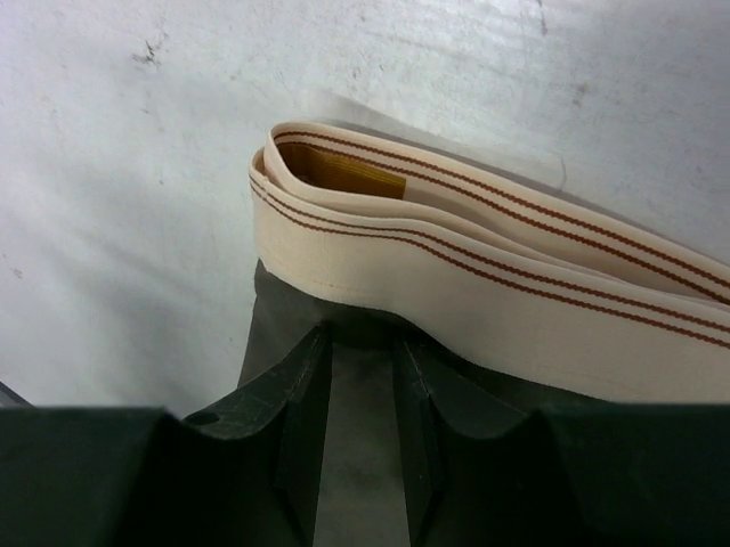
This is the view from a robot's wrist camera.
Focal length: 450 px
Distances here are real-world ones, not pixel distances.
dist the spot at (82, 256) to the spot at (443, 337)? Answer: 0.190m
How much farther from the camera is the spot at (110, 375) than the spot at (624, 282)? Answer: 0.153m.
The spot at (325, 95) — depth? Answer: I'd say 0.129m.
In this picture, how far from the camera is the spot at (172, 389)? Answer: Maybe 0.237m.
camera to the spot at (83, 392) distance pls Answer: Close to 0.293m.
